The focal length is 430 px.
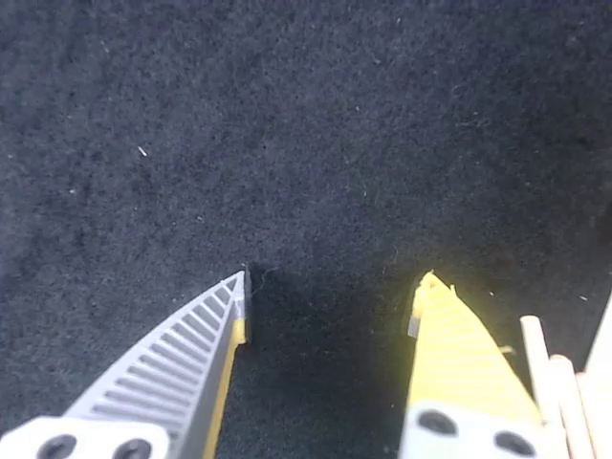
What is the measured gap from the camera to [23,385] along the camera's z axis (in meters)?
0.130

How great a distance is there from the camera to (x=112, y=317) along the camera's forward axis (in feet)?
0.420

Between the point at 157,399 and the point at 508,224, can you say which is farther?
the point at 508,224

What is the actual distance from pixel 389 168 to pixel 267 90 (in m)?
0.041

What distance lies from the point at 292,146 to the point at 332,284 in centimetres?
4.2

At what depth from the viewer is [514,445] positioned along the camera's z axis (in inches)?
2.73

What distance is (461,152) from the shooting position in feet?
0.412

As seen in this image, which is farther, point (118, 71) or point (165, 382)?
point (118, 71)

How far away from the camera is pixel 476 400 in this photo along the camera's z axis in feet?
0.254

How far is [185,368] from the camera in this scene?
0.092m

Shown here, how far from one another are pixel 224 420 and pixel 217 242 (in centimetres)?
5.6

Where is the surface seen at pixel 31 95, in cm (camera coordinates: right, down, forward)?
(-7.6, -3.7, 11.9)

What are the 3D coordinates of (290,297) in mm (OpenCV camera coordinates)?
(-5, 21, 129)

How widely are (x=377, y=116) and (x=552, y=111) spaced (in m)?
0.051

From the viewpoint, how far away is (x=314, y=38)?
0.394 feet

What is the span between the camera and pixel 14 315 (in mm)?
127

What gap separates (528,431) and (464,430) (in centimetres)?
1.1

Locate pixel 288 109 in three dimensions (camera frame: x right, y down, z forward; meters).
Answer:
(-0.005, -0.034, 0.122)

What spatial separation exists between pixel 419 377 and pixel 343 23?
94 millimetres

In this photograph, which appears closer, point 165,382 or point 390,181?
point 165,382

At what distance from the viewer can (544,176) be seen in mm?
127
